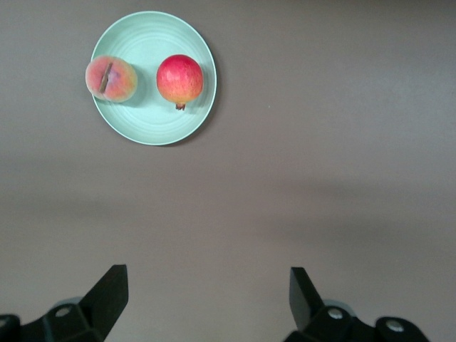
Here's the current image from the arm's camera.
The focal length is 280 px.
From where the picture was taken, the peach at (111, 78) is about 18 inches away.
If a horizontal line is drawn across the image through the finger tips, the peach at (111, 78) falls above it.
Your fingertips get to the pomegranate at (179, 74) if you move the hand 3 inches left, 7 inches up and 12 inches forward.
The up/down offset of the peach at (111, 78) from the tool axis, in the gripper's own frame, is 7 inches up.
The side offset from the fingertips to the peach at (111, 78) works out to 7 inches left.
